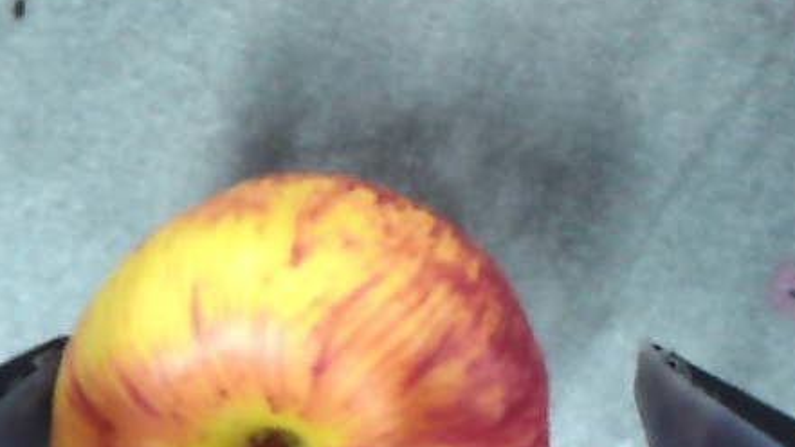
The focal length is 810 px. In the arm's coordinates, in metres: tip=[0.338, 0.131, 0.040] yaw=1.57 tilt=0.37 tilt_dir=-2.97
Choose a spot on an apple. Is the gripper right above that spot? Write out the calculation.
Apple: pixel (301, 395)
Going straight down, the gripper lands at: (374, 359)
Error right in the image ≈ -0.007 m
Error up in the image ≈ 0.002 m
Image right, in the arm's axes = (cos(yaw), sin(yaw)) = (cos(1.57), sin(1.57)) = (0.001, 1.000)
Image up, in the arm's axes = (-sin(yaw), cos(yaw)) = (-1.000, 0.001)
Move = error right · image right + error up · image up = -0.007 · (0.001, 1.000) + 0.002 · (-1.000, 0.001) = (-0.002, -0.007) m
Target = tip + move = (0.338, 0.131) + (-0.002, -0.007) = (0.336, 0.124) m
Length of the move = √((-0.002)² + (-0.007)²) = 0.007 m
Lined up (within 0.02 m)? 0.007 < 0.02, so yes
